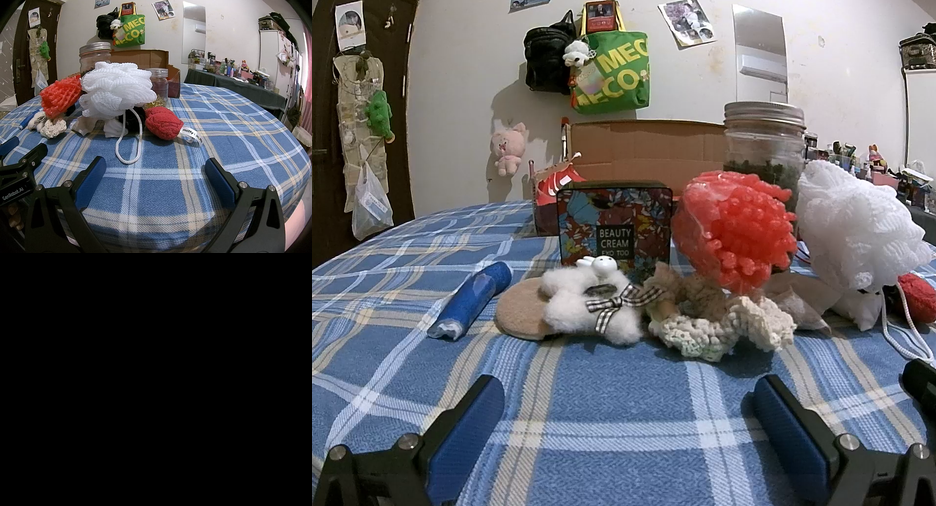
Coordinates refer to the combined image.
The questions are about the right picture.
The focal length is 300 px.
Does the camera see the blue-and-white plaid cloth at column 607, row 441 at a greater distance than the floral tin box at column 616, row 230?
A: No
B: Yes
A
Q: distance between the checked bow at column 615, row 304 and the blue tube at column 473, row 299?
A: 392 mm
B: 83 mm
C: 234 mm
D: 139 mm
B
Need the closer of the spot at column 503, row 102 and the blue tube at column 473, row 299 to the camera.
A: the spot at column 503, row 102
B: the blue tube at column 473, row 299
B
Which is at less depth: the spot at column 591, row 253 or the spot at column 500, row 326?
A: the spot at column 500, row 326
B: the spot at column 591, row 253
A
